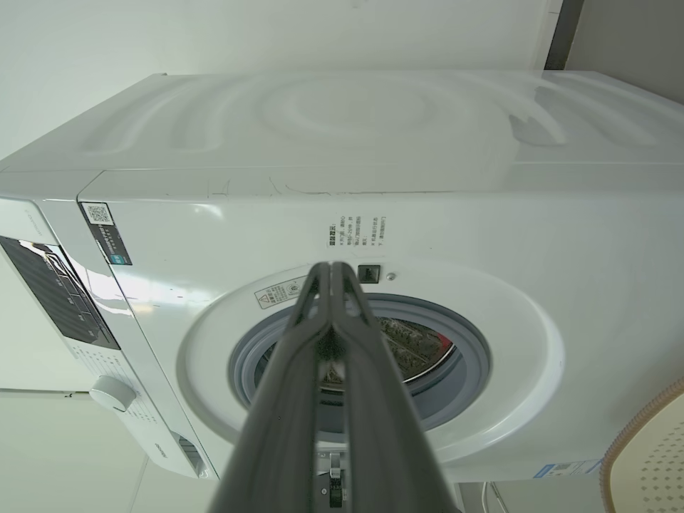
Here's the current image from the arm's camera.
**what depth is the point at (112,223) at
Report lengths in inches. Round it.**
11 in.

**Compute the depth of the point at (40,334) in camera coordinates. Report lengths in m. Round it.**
1.30 m.

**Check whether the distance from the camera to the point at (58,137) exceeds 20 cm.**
Yes.

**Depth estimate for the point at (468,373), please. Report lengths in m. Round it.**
0.47 m.

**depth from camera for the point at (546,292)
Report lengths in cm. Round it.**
35 cm.

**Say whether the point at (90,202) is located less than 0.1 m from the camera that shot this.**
No.

